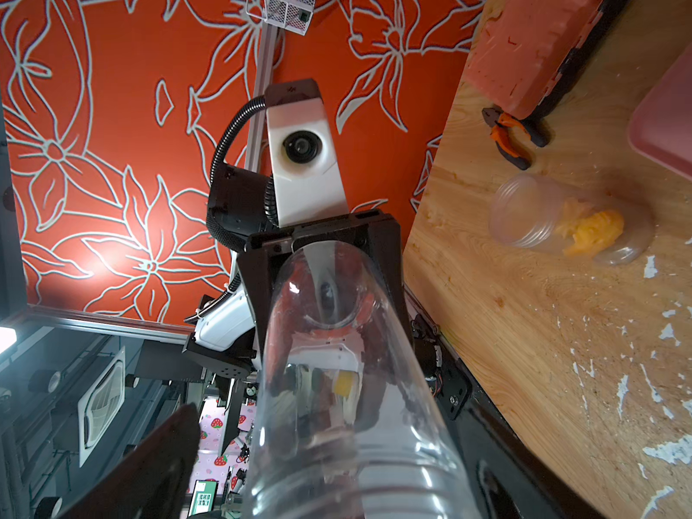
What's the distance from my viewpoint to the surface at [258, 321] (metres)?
0.160 metres
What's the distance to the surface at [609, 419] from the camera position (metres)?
0.291 metres
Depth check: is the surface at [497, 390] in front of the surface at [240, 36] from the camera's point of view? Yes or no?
Yes
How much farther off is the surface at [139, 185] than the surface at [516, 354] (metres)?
0.249 metres
